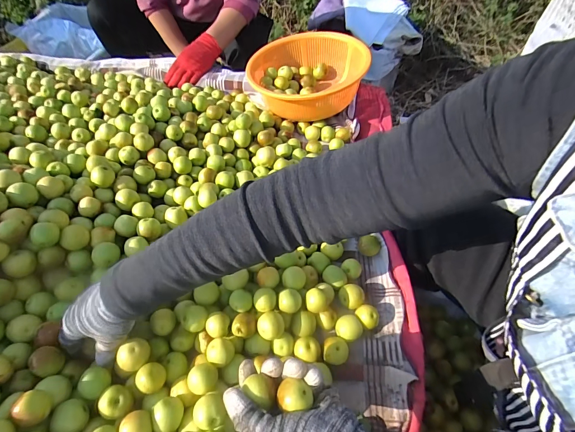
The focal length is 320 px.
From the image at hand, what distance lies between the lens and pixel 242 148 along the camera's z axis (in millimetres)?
629

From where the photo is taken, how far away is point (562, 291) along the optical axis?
0.726 ft

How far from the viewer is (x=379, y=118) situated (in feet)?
2.30

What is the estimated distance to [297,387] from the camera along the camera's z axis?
28.7cm

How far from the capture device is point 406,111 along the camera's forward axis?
1.48 m

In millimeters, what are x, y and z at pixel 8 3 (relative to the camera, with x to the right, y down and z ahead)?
(-1691, -1291, 1917)

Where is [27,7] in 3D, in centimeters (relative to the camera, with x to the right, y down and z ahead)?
(-157.6, -126.1, 191.2)

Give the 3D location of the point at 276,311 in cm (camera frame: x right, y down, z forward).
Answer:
(-1.4, 12.6, 41.9)

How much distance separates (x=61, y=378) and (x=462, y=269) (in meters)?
0.53

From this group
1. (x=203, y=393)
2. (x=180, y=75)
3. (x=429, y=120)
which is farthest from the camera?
(x=180, y=75)

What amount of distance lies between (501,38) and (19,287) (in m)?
2.30

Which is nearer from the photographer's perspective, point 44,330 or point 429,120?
point 429,120

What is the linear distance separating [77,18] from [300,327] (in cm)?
184.2

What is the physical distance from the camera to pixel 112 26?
3.387 feet

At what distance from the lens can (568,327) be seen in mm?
183

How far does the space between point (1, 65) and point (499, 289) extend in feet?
3.80

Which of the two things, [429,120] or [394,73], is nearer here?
[429,120]

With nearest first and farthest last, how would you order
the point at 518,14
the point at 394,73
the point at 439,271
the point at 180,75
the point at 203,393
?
the point at 203,393 < the point at 439,271 < the point at 180,75 < the point at 394,73 < the point at 518,14

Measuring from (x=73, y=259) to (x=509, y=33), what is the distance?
2.27 meters

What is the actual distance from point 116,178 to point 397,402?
0.53 meters

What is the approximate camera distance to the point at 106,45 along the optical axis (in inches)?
42.57

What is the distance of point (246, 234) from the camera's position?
299 millimetres

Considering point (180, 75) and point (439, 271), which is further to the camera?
point (180, 75)
